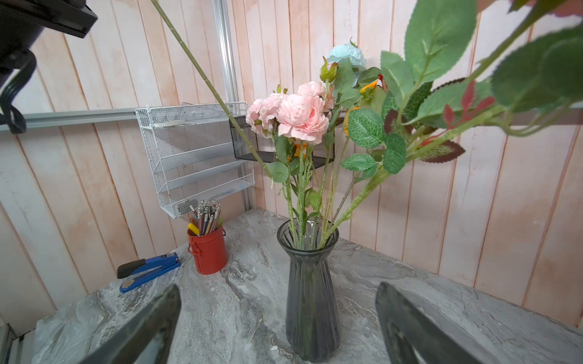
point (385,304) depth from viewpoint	4 in
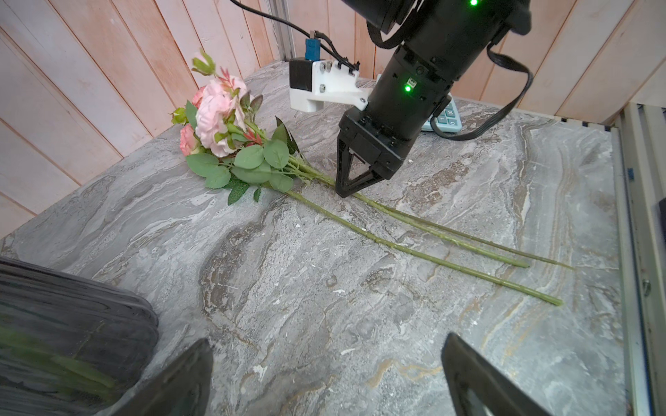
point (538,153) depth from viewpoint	14 in
